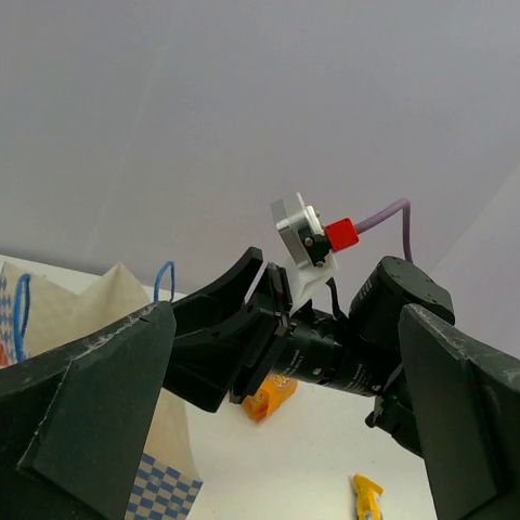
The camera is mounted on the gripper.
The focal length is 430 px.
Q1. How far is it, along the gripper's heading, from the fingertips to the bag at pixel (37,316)?
A1. 15.1 cm.

Q2. The bag, left of the hand or right of it?
A2. Left.

